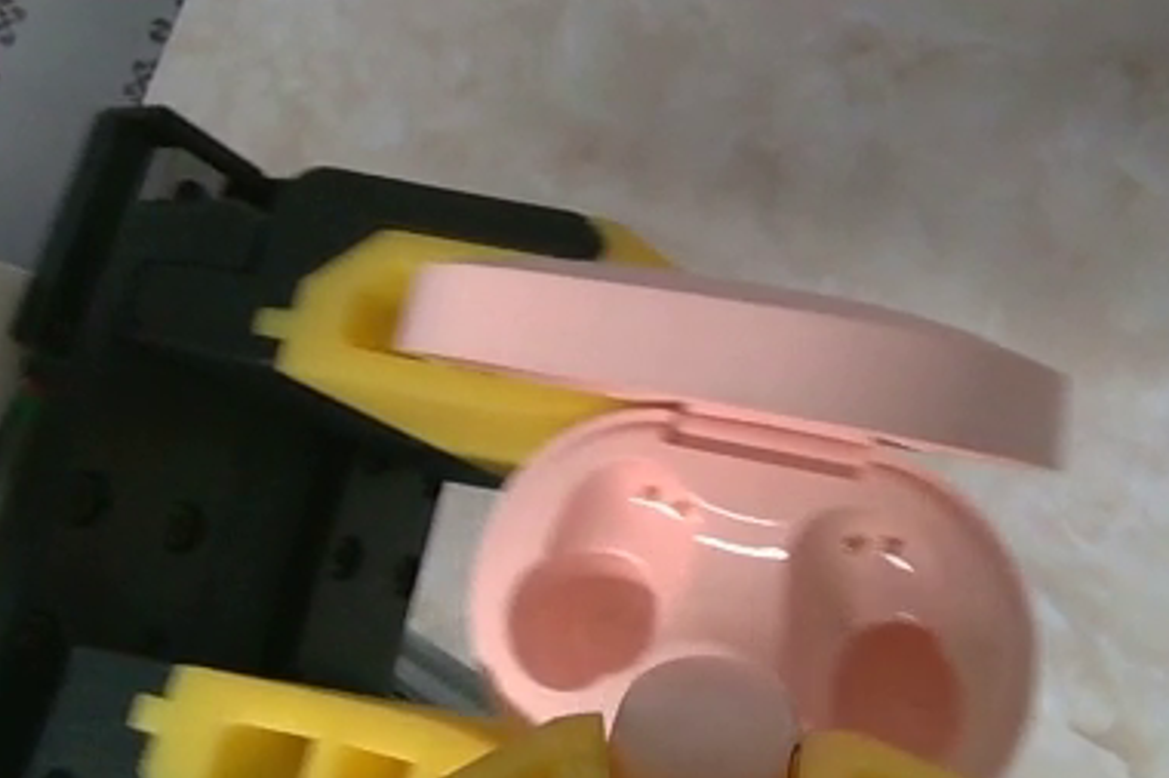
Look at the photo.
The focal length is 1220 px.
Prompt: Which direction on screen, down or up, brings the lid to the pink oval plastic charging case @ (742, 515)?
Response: down

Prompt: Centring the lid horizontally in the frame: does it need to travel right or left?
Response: left

